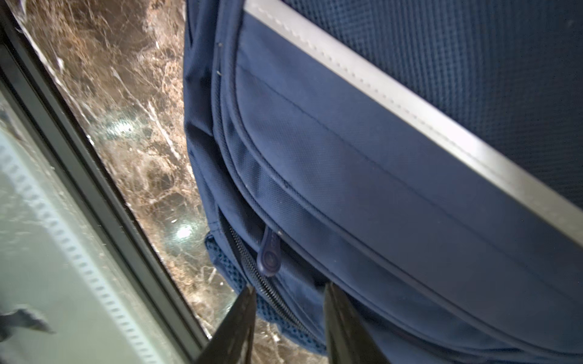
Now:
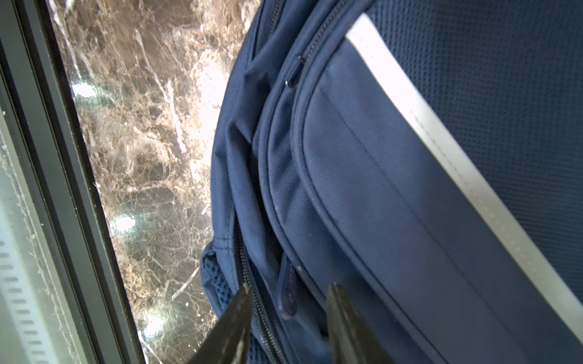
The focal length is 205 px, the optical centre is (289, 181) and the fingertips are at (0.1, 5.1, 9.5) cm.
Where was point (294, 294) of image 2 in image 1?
[277, 254]
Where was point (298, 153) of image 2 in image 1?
[242, 132]
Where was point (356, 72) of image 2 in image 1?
[265, 39]
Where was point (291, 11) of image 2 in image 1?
[204, 2]
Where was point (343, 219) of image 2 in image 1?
[296, 180]
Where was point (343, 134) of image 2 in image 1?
[276, 102]
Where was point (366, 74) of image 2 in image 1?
[275, 39]
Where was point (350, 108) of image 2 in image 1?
[274, 76]
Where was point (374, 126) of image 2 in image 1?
[301, 85]
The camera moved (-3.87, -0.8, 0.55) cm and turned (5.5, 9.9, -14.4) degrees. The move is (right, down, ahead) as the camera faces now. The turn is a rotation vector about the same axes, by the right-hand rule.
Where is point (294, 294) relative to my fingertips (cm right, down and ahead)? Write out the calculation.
In image 1: (277, 254)
Lens distortion: small
With the camera's turn undone = (277, 254) rotated by (-5.5, -9.9, 14.4) degrees = (218, 269)
Shift in x = 218 - 294 = -76 px
Pixels from centre = 218 - 289 = -71 px
Depth = (focal length * move right - pixels from centre * move ahead) / shift = (205 * (-3.87) - (-71) * 0.55) / (-76) = (-793.35 - (-39.05)) / (-76) = -754.3 / (-76) = 9.9 cm
Right of the camera ~ 0.3 cm
Down from the camera ~ 5.1 cm
Offset = (right, down, depth) - fingertips = (0.3, 5.1, 9.9) - (0.1, 5.1, 9.5) = (0.2, 0.0, 0.4) cm
Between the fingers? yes
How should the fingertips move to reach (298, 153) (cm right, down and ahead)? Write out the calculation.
In image 1: (242, 132)
Lens distortion: small
With the camera's turn undone = (242, 132) rotated by (-5.5, -9.9, 14.4) degrees = (217, 135)
Shift in x = 217 - 298 = -81 px
Pixels from centre = 217 - 289 = -72 px
Depth = (focal length * move right - pixels from centre * move ahead) / shift = (205 * (-3.87) - (-72) * 0.55) / (-81) = (-793.35 - (-39.6)) / (-81) = -753.75 / (-81) = 9.3 cm
Right of the camera = (x - centre x) * depth / focal length = (298 - 289) * 9.3 / 205 = 0.4 cm
Down from the camera = (y - centre y) * depth / focal length = (153 - 181) * 9.3 / 205 = -1.3 cm
Offset = (right, down, depth) - fingertips = (0.4, -1.3, 9.3) - (0.1, 5.1, 9.5) = (0.3, -6.4, -0.2) cm
Between the fingers? no
